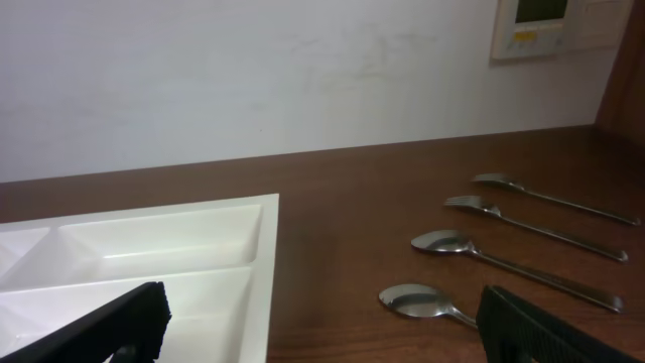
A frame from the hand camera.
the spoon located at column 441, row 241 L/R: Right.
fingertips to the spoon located at column 441, row 241 along approach axis: 23.0 centimetres.
